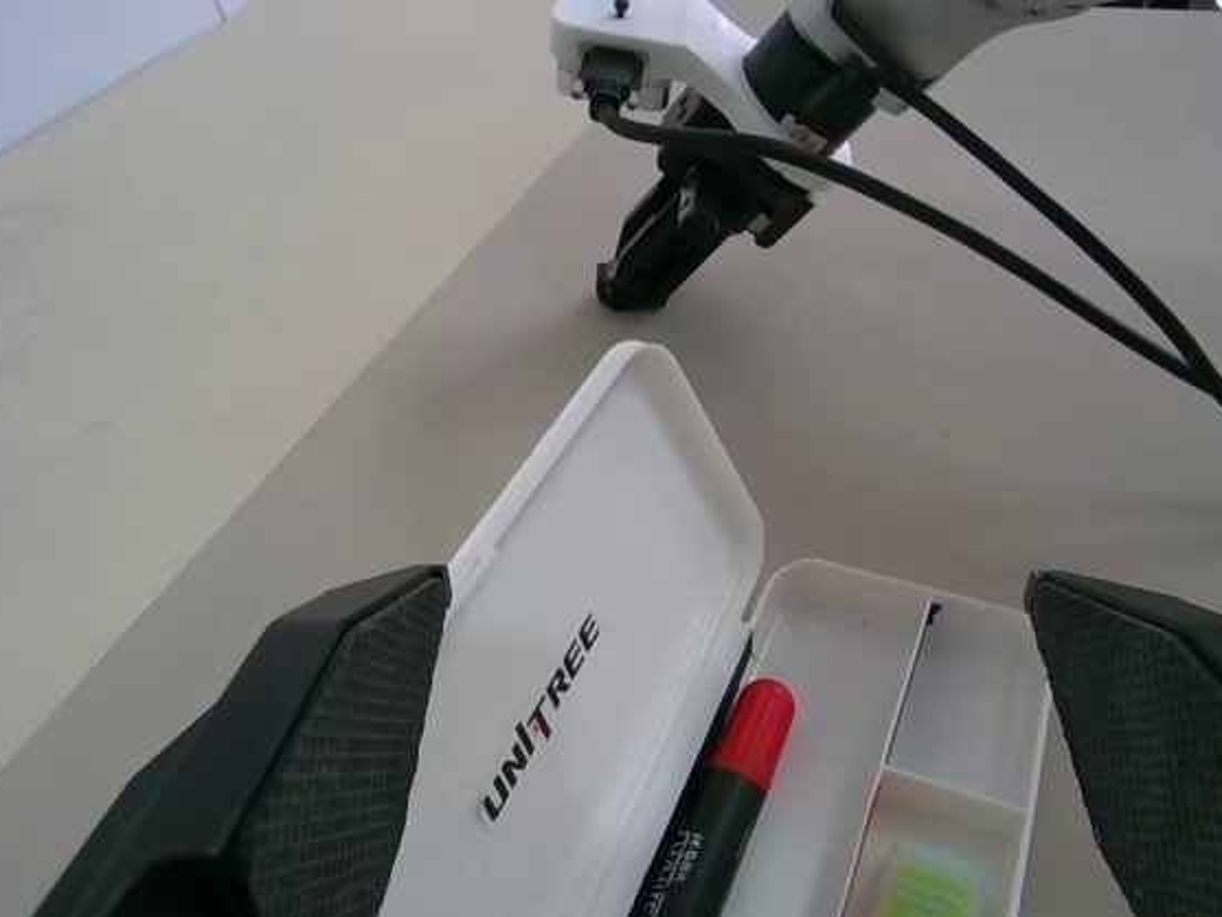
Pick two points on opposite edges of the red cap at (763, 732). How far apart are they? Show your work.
Physical size ≈ 1.7 cm
Edges: (728, 718), (785, 741)
Size in the image = √((785 − 728)² + (741 − 718)²) = 61 px
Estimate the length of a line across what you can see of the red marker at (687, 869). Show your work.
Physical size ≈ 1.8 cm
Edges: (661, 859), (731, 886)
Size in the image = √((731 − 661)² + (886 − 859)²) = 75 px
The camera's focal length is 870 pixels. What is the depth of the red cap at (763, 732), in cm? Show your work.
Depth = focal length × physical size / size in the image = 870 × 1.7 / 61 = 24.2 cm
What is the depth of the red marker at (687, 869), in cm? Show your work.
Depth = focal length × physical size / size in the image = 870 × 1.8 / 75 = 20.9 cm
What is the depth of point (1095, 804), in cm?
8.7
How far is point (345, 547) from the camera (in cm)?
32.4
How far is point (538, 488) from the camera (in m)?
0.176
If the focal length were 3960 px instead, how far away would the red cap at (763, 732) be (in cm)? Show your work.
Depth = focal length × physical size / size in the image = 3960 × 1.7 / 61 = 110.4 cm
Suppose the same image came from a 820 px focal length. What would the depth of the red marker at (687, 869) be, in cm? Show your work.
Depth = focal length × physical size / size in the image = 820 × 1.8 / 75 = 19.7 cm
